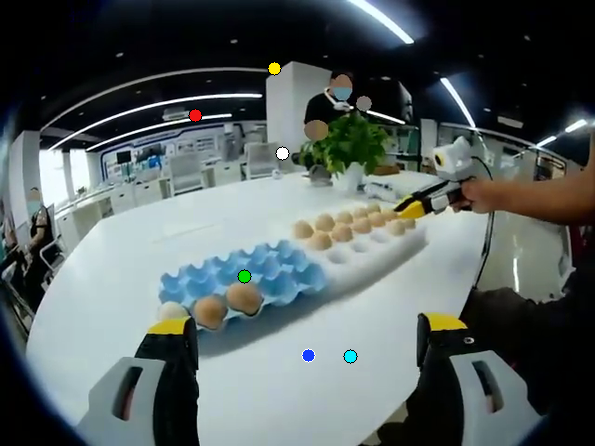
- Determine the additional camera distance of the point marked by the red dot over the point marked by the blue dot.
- Approximately 15.0 feet.
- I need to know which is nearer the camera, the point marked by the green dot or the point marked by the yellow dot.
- The point marked by the green dot is the nearer one.
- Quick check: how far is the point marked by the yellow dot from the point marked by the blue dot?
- I get 14.7 feet.
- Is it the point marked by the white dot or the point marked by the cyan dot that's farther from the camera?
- It's the point marked by the white dot.
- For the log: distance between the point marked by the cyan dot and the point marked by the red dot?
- I get 22.2 feet.
